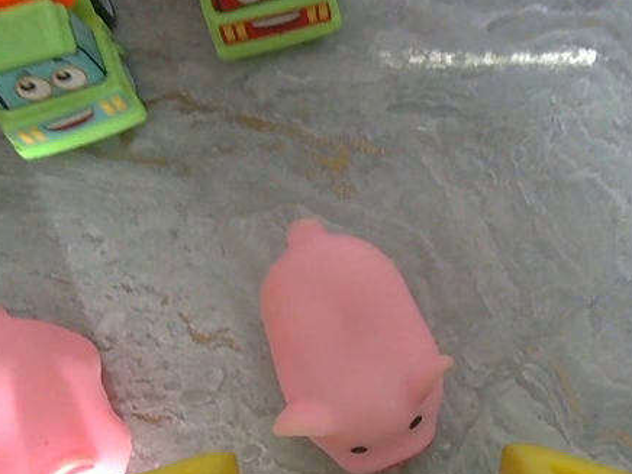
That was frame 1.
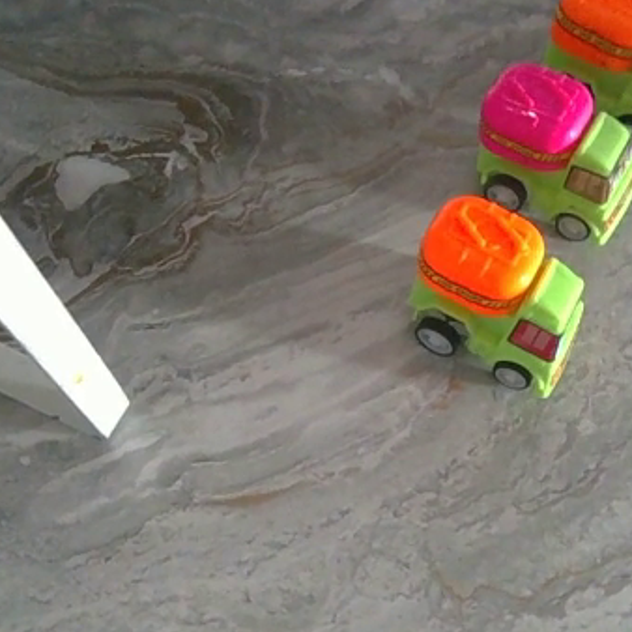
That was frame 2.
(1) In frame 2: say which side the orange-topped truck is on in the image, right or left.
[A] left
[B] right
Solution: [B]
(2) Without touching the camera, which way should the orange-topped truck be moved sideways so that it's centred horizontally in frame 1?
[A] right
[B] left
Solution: [A]
